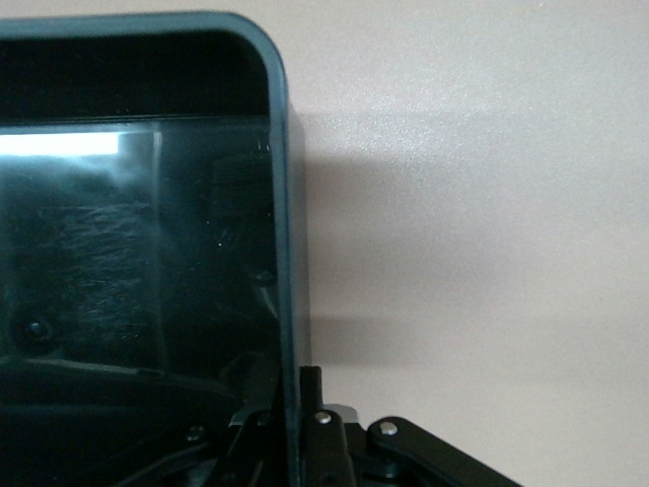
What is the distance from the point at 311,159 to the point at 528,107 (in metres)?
0.105

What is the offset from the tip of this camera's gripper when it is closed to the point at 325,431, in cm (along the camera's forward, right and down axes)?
(-5.4, 1.0, -0.7)

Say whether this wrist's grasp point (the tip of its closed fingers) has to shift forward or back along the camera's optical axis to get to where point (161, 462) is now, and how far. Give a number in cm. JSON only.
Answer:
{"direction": "back", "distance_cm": 6.7}

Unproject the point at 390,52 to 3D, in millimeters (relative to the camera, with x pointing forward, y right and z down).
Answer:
(180, 29, -89)

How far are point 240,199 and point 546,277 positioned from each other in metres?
0.159

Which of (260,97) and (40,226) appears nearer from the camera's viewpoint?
(260,97)

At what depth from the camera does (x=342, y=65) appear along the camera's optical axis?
0.182m

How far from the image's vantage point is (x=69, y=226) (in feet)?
0.660

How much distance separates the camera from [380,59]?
18.1 centimetres

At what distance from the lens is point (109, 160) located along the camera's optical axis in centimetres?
19.1

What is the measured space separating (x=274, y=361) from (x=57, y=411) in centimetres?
12.8

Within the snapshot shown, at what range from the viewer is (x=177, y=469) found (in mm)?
100

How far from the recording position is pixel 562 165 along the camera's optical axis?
0.612 ft

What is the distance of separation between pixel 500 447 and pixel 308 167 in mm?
189

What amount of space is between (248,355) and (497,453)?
0.496 feet

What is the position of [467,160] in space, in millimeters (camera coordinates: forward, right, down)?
(188, 68, -41)

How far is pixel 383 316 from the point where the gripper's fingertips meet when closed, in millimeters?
63

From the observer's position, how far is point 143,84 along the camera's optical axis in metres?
0.122

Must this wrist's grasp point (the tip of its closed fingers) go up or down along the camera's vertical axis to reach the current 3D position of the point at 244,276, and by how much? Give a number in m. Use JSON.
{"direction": "up", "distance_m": 0.044}

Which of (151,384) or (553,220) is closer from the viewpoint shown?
(553,220)

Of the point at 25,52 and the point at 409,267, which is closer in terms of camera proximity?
the point at 25,52

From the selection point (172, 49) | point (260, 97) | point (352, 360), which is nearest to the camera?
point (172, 49)

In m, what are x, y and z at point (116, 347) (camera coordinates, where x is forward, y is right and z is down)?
(0.213, -0.115, 0.056)

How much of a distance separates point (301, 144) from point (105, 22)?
4.51 inches

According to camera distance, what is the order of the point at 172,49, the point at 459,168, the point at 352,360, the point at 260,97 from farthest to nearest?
the point at 352,360 → the point at 459,168 → the point at 260,97 → the point at 172,49

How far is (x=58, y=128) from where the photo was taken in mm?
188

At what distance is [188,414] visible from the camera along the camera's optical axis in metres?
0.217
